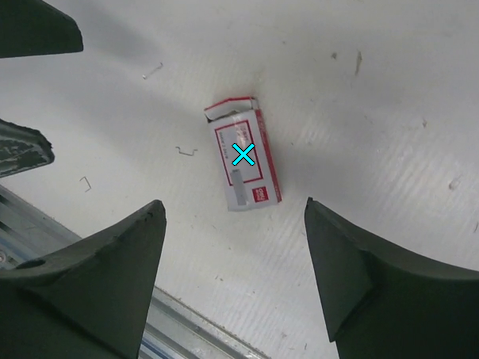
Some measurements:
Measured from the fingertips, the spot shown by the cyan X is 76 mm away.
